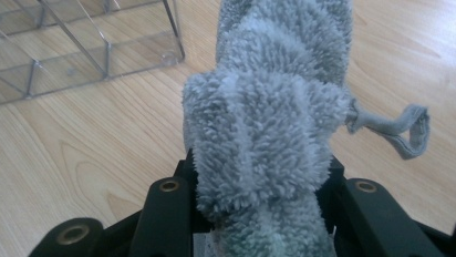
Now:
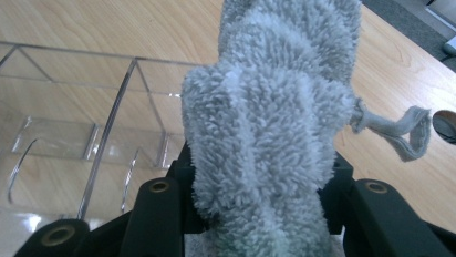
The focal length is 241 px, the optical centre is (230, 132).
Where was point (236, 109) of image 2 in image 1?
moved
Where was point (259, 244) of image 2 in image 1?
moved
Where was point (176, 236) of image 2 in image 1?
on the gripper
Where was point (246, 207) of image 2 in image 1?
moved
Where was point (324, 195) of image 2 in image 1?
on the gripper
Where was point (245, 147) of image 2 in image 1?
moved
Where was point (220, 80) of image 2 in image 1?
moved
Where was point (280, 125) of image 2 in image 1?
moved
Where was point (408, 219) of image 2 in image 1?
on the gripper
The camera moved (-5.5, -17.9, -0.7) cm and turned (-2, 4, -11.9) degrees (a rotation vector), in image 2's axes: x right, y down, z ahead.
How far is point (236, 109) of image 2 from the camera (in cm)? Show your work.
Match in image 1: it moved, so can't triangulate
Estimated depth: about 6.8 cm
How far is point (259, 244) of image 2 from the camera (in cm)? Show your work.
Match in image 1: it moved, so can't triangulate
Estimated depth: about 6.7 cm
